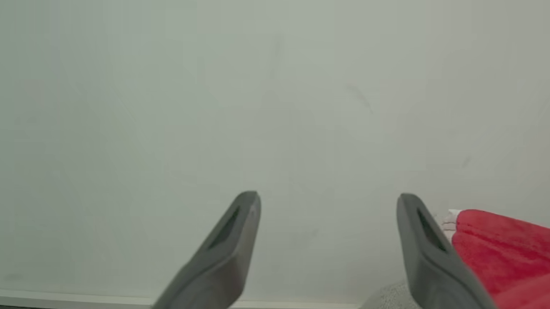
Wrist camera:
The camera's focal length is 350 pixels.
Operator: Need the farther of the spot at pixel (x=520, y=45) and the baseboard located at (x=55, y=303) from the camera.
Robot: the baseboard located at (x=55, y=303)
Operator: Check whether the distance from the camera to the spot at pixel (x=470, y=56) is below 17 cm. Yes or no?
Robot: no
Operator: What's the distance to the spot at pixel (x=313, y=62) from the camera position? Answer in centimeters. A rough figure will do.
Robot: 43 cm
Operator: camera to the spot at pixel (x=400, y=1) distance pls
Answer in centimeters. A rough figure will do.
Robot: 39 cm
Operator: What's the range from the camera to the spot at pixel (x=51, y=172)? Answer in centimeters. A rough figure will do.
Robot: 53 cm
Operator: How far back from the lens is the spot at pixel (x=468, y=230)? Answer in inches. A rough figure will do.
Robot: 8 in
